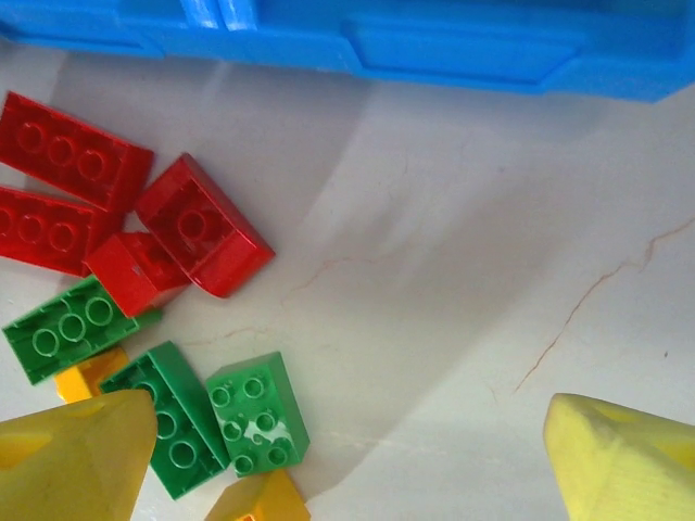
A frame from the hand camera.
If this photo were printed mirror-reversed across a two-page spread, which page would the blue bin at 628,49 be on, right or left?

Left.

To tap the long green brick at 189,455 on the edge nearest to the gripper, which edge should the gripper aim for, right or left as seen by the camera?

Right.

